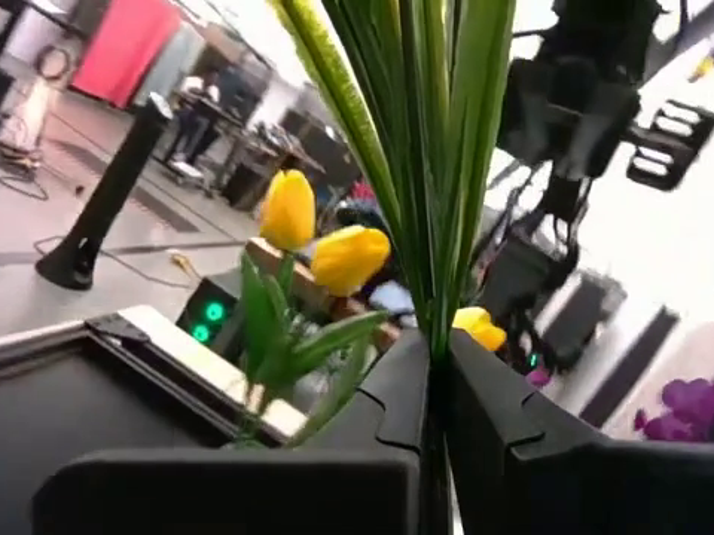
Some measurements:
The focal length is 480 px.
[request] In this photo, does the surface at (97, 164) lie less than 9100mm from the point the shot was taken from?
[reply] yes
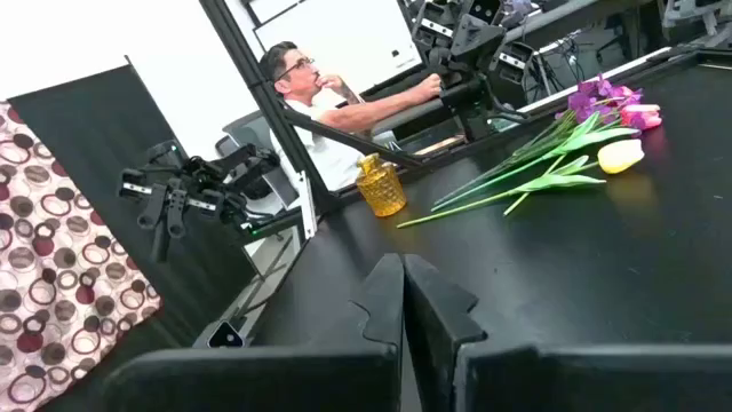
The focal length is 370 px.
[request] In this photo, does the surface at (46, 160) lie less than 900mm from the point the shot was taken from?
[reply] no
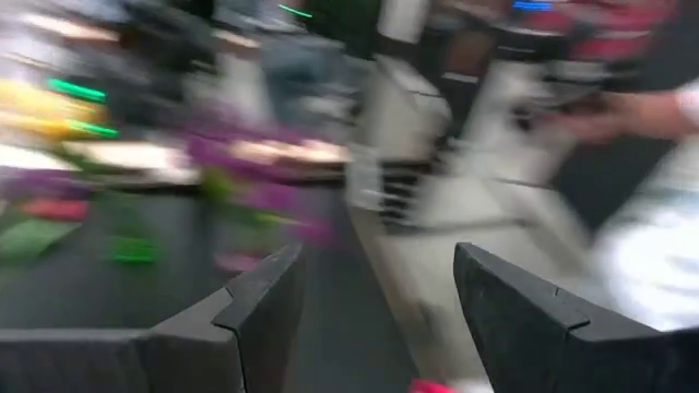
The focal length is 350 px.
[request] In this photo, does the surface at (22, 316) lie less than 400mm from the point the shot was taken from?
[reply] no
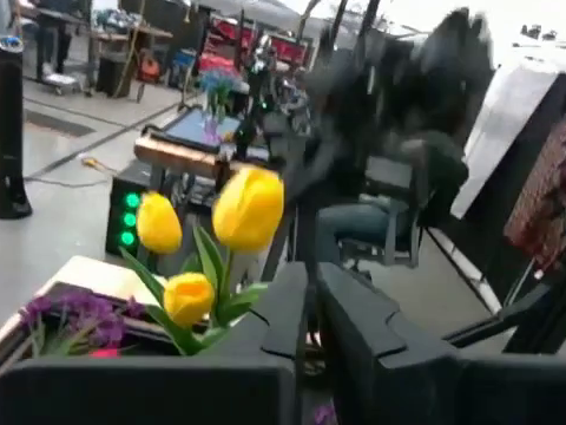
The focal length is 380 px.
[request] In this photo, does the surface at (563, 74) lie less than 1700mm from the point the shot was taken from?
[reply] no
